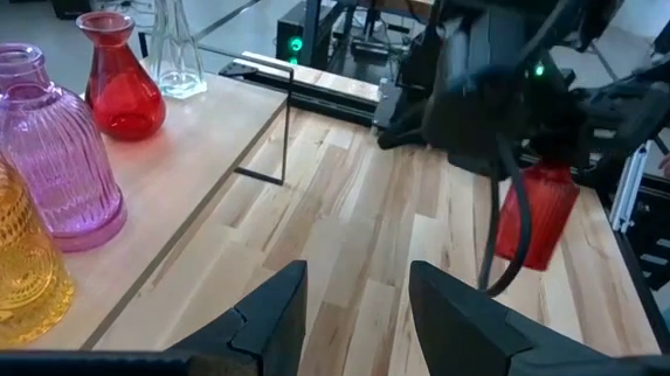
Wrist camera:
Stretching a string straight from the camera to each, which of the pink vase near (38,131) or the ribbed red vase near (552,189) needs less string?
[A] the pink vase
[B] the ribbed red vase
[A] the pink vase
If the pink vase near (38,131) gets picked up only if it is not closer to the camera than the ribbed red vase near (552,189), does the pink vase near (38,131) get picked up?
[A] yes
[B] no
[B] no
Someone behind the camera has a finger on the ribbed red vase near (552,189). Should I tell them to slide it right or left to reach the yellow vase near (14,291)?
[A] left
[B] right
[A] left
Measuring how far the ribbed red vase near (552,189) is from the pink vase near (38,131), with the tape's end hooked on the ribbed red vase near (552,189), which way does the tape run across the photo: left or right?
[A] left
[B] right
[A] left
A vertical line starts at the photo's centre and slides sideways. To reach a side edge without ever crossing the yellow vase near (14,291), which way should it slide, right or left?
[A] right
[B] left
[A] right
